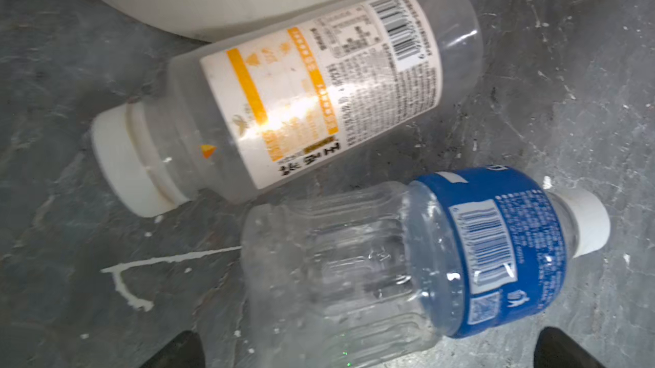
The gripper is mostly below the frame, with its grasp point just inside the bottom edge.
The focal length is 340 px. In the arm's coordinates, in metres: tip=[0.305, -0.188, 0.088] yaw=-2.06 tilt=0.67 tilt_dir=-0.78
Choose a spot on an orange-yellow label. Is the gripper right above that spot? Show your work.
Orange-yellow label: pixel (304, 89)
Spot straight below the gripper: (331, 298)
Offset right in the image ≈ -0.018 m
Offset up in the image ≈ 0.076 m
Image right, in the arm's axes = (cos(yaw), sin(yaw)) = (cos(-2.06), sin(-2.06)) = (-0.470, -0.883)
Image up, in the arm's axes = (-sin(yaw), cos(yaw)) = (0.883, -0.470)
Move = offset right · image right + offset up · image up = -0.018 · (-0.470, -0.883) + 0.076 · (0.883, -0.470) = (0.076, -0.020) m
New position = tip + move = (0.305, -0.188) + (0.076, -0.020) = (0.381, -0.208) m
Length of the move = √(0.076² + (-0.020)²) = 0.079 m
Lined up (within 0.02 m)? 0.079 ≥ 0.02, so no
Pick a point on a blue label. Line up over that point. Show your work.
Blue label: pixel (531, 241)
Spot straight below the gripper: (331, 298)
Offset right in the image ≈ 0.066 m
Offset up in the image ≈ 0.027 m
Image right, in the arm's axes = (cos(yaw), sin(yaw)) = (cos(-2.06), sin(-2.06)) = (-0.470, -0.883)
Image up, in the arm's axes = (-sin(yaw), cos(yaw)) = (0.883, -0.470)
Move = offset right · image right + offset up · image up = 0.066 · (-0.470, -0.883) + 0.027 · (0.883, -0.470) = (-0.007, -0.071) m
New position = tip + move = (0.305, -0.188) + (-0.007, -0.071) = (0.298, -0.259) m
Length of the move = √((-0.007)² + (-0.071)²) = 0.071 m
Lined up before the move (within 0.02 m)? 0.071 ≥ 0.02, so no
